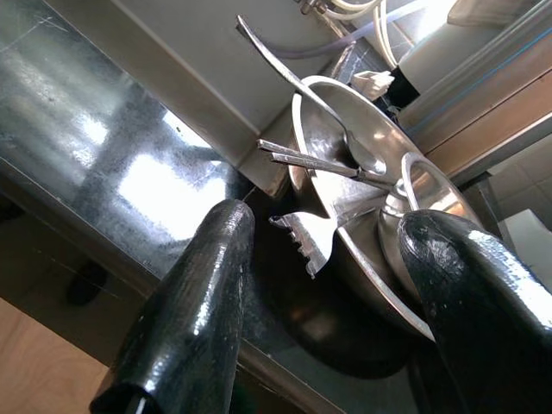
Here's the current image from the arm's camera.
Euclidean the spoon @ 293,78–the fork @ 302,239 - 3.9 in
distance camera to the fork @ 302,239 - 5.6 in
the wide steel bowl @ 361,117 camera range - 11.0 in
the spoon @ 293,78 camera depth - 7.6 in
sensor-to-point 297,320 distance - 6.0 in
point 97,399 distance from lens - 1.9 in
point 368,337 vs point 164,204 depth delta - 1.6 in
